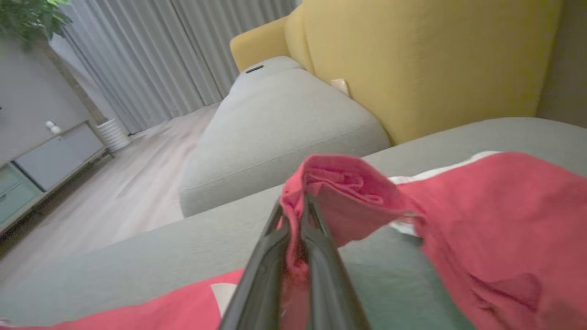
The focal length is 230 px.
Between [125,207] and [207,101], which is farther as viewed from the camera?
[207,101]

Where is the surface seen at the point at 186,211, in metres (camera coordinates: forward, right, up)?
(0.567, -0.270, -0.070)

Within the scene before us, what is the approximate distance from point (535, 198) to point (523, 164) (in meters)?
0.042

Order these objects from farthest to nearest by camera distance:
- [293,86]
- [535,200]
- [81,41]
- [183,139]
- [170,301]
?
[81,41]
[183,139]
[293,86]
[170,301]
[535,200]

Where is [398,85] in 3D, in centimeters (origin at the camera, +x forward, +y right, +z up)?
(47.8, 22.2, 20.8)

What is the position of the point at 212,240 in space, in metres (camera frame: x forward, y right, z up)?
(0.301, -0.109, -0.076)

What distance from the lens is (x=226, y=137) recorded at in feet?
2.209

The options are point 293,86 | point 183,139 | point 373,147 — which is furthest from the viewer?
point 183,139

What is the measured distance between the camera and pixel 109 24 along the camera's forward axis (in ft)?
9.184

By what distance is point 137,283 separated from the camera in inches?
10.88

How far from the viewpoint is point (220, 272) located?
24.5cm

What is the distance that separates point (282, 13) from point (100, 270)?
3.560 metres

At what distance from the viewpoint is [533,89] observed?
1.452 feet

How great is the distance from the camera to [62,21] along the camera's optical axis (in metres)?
2.181

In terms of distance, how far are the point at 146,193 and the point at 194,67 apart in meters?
2.462

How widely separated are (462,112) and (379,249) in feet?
1.371

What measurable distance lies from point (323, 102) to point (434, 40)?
1.105 ft

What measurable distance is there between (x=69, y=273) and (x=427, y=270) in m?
0.516

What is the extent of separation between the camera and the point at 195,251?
0.960ft

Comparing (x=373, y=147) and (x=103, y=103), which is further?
(x=103, y=103)

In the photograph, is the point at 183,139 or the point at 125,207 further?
the point at 183,139

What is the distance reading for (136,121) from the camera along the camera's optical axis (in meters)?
3.466

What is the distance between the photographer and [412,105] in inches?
18.50
